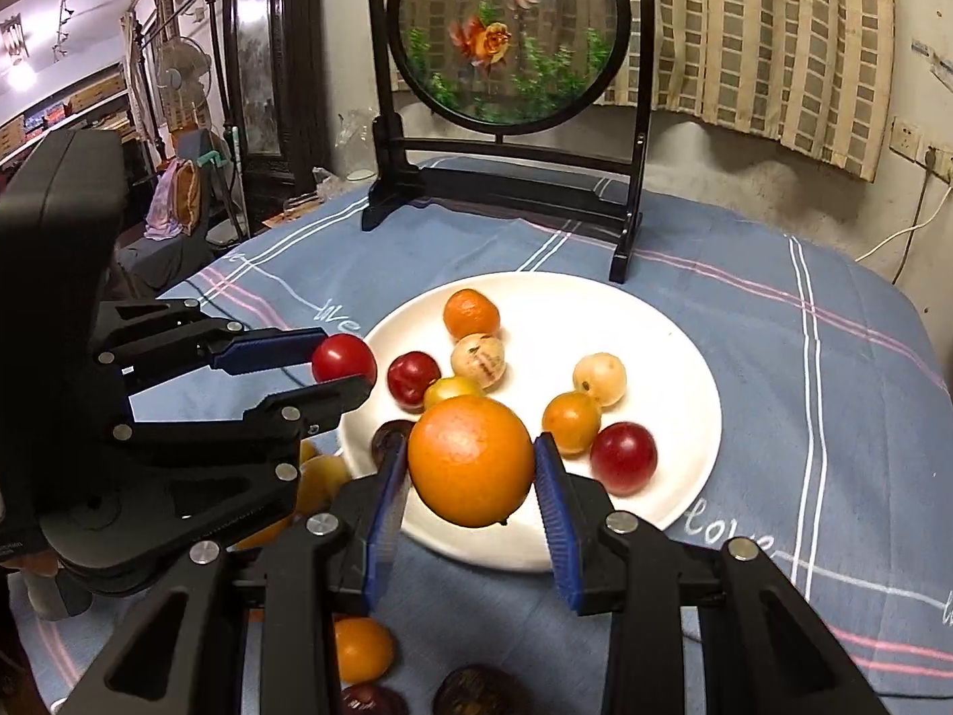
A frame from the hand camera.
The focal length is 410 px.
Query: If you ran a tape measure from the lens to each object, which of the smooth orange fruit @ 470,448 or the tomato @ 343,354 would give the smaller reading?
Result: the smooth orange fruit
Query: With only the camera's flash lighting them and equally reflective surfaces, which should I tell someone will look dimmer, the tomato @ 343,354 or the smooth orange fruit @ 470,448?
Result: the tomato
